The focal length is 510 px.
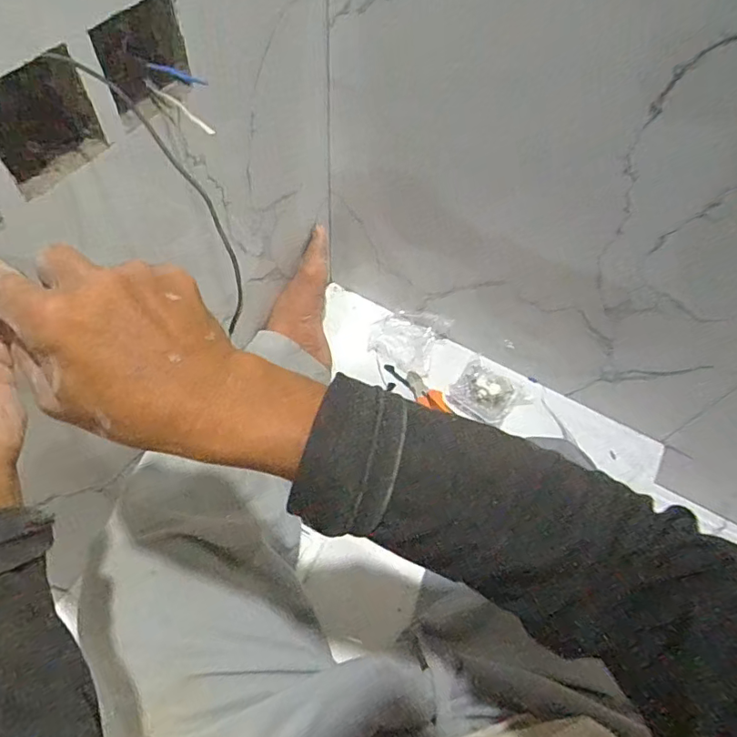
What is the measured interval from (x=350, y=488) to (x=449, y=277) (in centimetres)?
56.4

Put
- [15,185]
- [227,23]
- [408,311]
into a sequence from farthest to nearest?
[408,311] > [227,23] > [15,185]

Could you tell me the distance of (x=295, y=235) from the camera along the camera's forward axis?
2.308ft

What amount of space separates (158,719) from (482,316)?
619mm

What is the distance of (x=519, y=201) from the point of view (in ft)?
2.07

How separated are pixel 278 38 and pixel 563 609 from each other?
0.52 meters

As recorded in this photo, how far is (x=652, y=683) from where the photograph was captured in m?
0.24

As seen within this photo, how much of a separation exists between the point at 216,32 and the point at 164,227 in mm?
166

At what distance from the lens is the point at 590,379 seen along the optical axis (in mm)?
744

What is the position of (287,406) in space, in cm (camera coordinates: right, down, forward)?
(-4.0, 1.9, 25.2)

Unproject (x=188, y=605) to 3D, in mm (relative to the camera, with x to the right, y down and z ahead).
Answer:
(-157, 206, 445)

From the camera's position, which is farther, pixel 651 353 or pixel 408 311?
pixel 408 311

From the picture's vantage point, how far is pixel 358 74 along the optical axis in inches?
22.69

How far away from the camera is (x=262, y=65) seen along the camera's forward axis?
0.48m

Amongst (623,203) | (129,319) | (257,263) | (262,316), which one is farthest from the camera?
(262,316)

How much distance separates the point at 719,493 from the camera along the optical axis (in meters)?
0.78

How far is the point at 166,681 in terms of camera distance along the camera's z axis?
1.353ft

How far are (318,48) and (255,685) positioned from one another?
625 mm

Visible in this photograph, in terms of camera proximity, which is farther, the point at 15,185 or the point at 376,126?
the point at 376,126

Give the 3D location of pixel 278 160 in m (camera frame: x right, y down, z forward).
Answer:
(-0.102, -0.237, 0.582)

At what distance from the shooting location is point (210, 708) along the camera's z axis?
0.41 m

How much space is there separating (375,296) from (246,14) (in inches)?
18.92

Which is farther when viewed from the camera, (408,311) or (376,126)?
(408,311)
